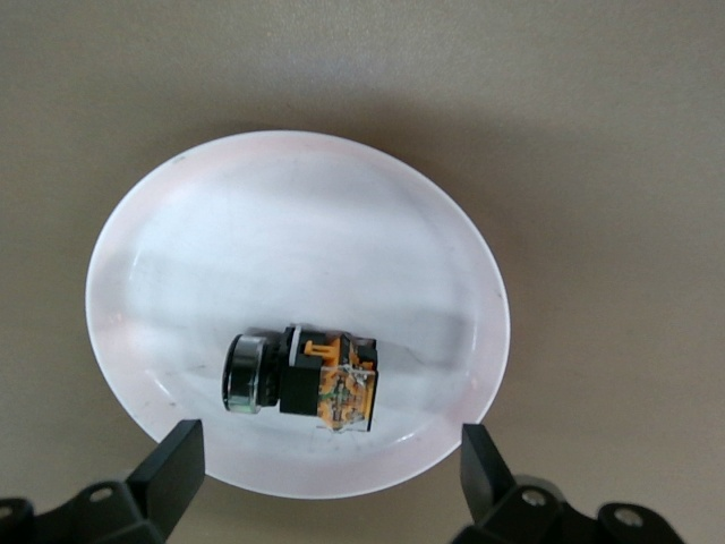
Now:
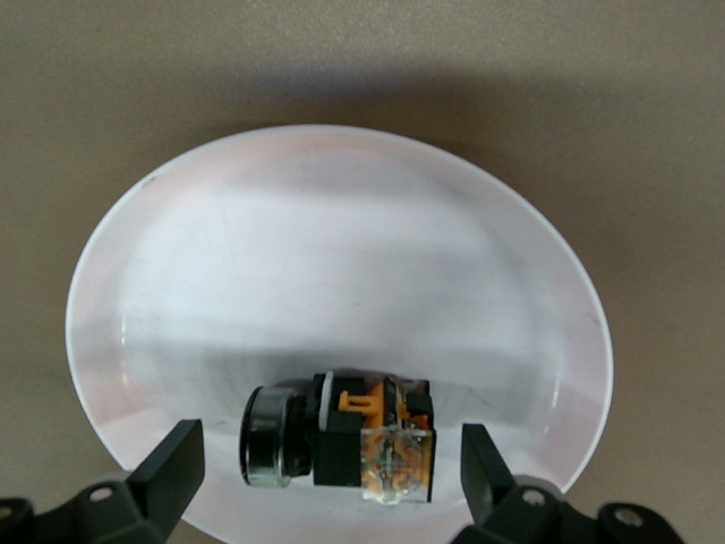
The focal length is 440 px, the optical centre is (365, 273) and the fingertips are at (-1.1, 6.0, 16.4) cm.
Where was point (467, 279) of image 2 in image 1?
[411, 259]
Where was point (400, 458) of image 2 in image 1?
[349, 393]
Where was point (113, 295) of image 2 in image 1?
[130, 248]
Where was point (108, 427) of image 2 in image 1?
[110, 364]
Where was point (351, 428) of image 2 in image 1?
[313, 365]
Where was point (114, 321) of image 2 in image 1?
[127, 268]
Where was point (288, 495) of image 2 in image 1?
[258, 421]
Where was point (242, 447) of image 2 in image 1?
[225, 378]
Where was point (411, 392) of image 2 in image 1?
[362, 346]
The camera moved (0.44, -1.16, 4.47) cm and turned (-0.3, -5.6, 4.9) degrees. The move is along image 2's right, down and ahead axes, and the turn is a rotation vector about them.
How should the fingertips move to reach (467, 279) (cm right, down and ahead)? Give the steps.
Same point in image 1: (411, 259)
Lens distortion: small
With the camera's turn undone = (411, 259) rotated by (0.3, 5.6, -4.9) degrees = (454, 251)
Disparity in y = 251 - 279 = -28 px
Pixels from centre = 251 - 273 = -22 px
Depth = (focal length * move down - pixels from centre * move ahead) / disparity = (440 * (-1.16) - (-22) * 4.47) / (-28) = (-510.4 - (-98.34)) / (-28) = -412.06 / (-28) = 14.7 cm
Right of the camera = (x - centre x) * depth / focal length = (467 - 365) * 14.7 / 440 = 3.4 cm
Down from the camera = (y - centre y) * depth / focal length = (279 - 273) * 14.7 / 440 = 0.2 cm
Offset = (right, down, depth) - fingertips = (3.4, 0.2, 14.7) - (-1.1, 6.0, 16.4) = (4.5, -5.8, -1.7) cm
Between the fingers? no
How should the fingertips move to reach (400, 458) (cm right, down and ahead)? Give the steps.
Same point in image 1: (349, 393)
Lens distortion: small
With the camera's turn undone = (349, 393) rotated by (0.3, 5.6, -4.9) degrees = (402, 390)
Disparity in y = 390 - 458 = -68 px
Pixels from centre = 390 - 273 = 117 px
Depth = (focal length * move down - pixels from centre * move ahead) / disparity = (440 * (-1.16) - 117 * 4.47) / (-68) = (-510.4 - 522.99) / (-68) = -1033.39 / (-68) = 15.2 cm
Right of the camera = (x - centre x) * depth / focal length = (400 - 365) * 15.2 / 440 = 1.2 cm
Down from the camera = (y - centre y) * depth / focal length = (458 - 273) * 15.2 / 440 = 6.4 cm
Offset = (right, down, depth) - fingertips = (1.2, 6.4, 15.2) - (-1.1, 6.0, 16.4) = (2.3, 0.4, -1.2) cm
Between the fingers? maybe
